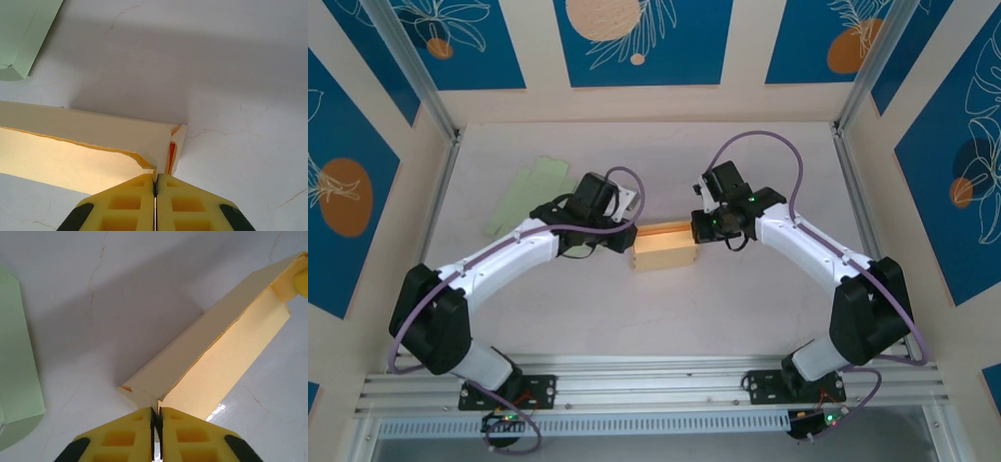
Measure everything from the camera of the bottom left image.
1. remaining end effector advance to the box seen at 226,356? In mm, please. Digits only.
50
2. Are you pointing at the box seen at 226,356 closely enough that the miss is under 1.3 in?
nope
